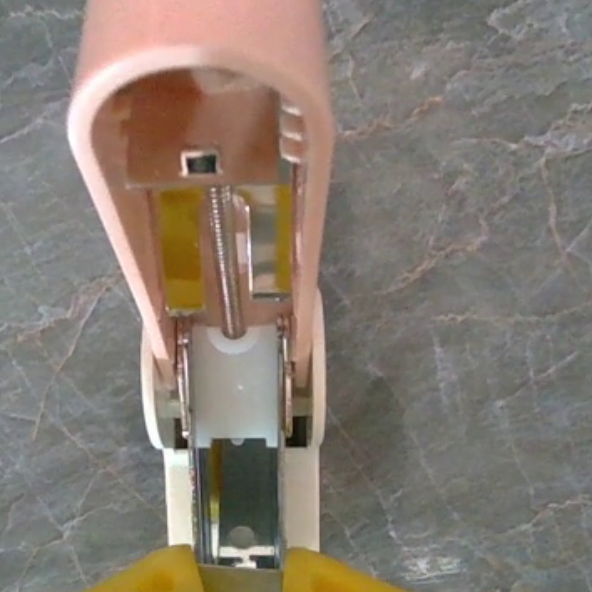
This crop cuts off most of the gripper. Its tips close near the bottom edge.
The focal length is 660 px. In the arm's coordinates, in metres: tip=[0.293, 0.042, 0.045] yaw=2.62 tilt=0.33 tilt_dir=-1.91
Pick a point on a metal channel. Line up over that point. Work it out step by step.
Metal channel: pixel (246, 487)
Spot straight below the gripper: (251, 584)
Offset right in the image ≈ -0.002 m
Offset up in the image ≈ 0.009 m
Image right, in the arm's axes = (cos(yaw), sin(yaw)) = (cos(2.62), sin(2.62)) = (-0.867, 0.498)
Image up, in the arm's axes = (-sin(yaw), cos(yaw)) = (-0.498, -0.867)
Move = offset right × image right + offset up × image up = -0.002 × (-0.867, 0.498) + 0.009 × (-0.498, -0.867) = (-0.003, -0.009) m
Goal = tip + move = (0.293, 0.042) + (-0.003, -0.009) = (0.290, 0.033) m
Length of the move = √((-0.003)² + (-0.009)²) = 0.009 m
Lined up before moving (within 0.02 m)? 0.009 < 0.02, so yes
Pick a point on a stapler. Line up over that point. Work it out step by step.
Stapler: pixel (208, 94)
Spot straight below the gripper: (251, 584)
Offset right in the image ≈ -0.002 m
Offset up in the image ≈ 0.060 m
Image right, in the arm's axes = (cos(yaw), sin(yaw)) = (cos(2.62), sin(2.62)) = (-0.867, 0.498)
Image up, in the arm's axes = (-sin(yaw), cos(yaw)) = (-0.498, -0.867)
Move = offset right × image right + offset up × image up = -0.002 × (-0.867, 0.498) + 0.060 × (-0.498, -0.867) = (-0.028, -0.053) m
Goal = tip + move = (0.293, 0.042) + (-0.028, -0.053) = (0.265, -0.011) m
Length of the move = √((-0.028)² + (-0.053)²) = 0.060 m
Lined up before moving (within 0.02 m)? 0.060 ≥ 0.02, so no
